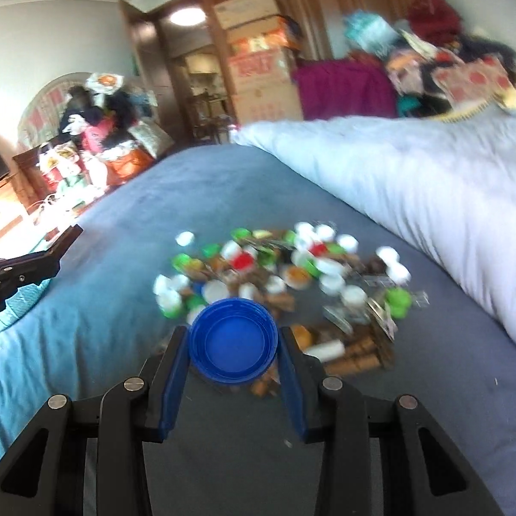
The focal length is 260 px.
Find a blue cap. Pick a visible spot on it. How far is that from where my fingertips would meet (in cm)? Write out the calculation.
Where the fingertips would meet: at (233, 339), depth ≈ 12.9 cm
Blue cap: at (234, 336), depth ≈ 11.9 cm
Forward = object depth − fingertip depth = 11.9 − 12.9 = -1.0 cm
Right of the fingertips ≈ 0.0 cm
Down from the fingertips ≈ -0.4 cm
Straight-line distance = √(forward² + right² + down²) = √((-1.0)² + 0.0² + (-0.4)²) = 1.1 cm
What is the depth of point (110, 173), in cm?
167.2
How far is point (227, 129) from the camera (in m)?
4.15
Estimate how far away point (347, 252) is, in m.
0.39
